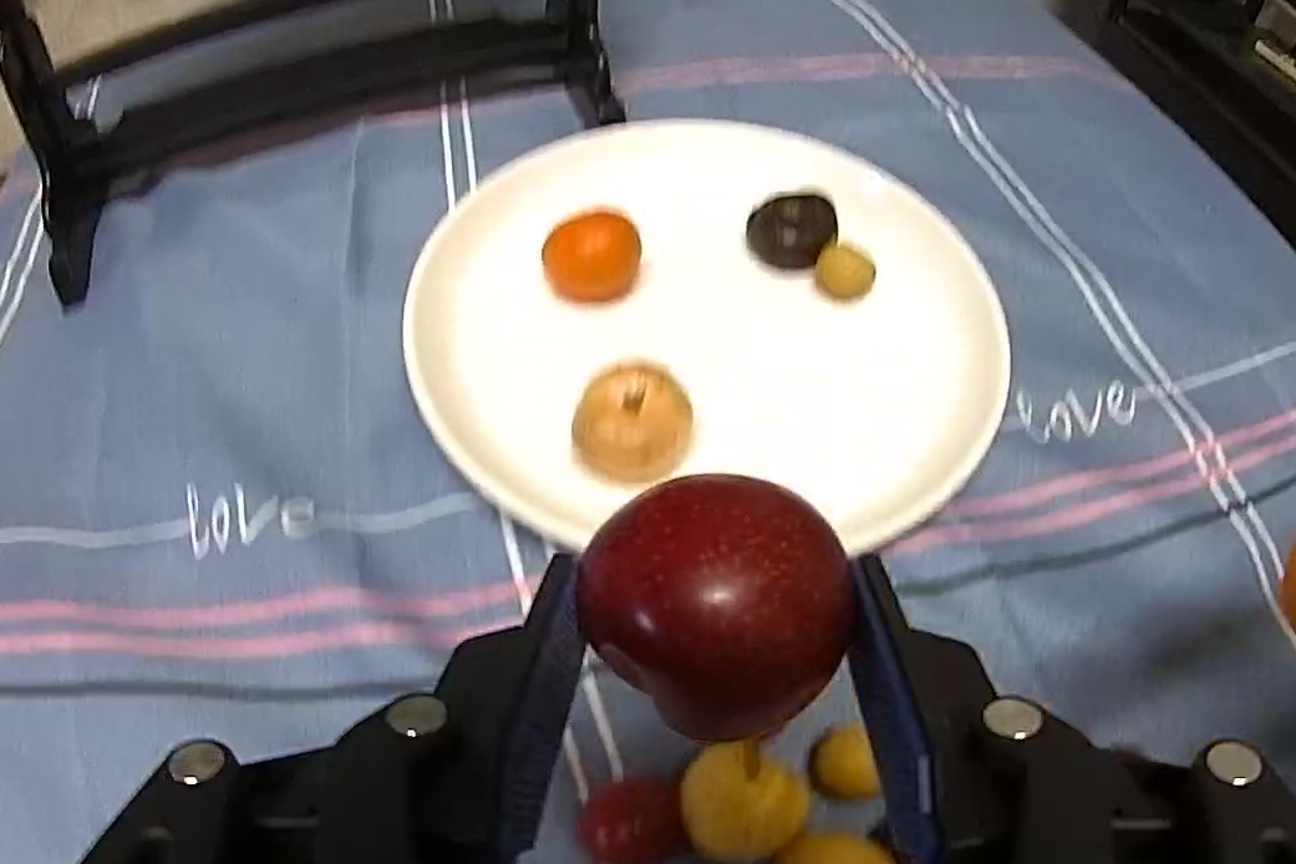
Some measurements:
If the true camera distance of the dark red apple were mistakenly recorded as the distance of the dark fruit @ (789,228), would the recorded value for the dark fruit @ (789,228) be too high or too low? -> Too low.
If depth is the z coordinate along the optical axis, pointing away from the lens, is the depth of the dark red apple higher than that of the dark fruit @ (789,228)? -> No.
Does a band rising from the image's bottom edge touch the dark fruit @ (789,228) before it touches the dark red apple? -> No.
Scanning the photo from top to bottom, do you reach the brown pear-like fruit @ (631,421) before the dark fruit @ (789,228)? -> No.
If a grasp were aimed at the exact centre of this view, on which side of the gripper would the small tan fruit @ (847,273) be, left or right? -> Right.
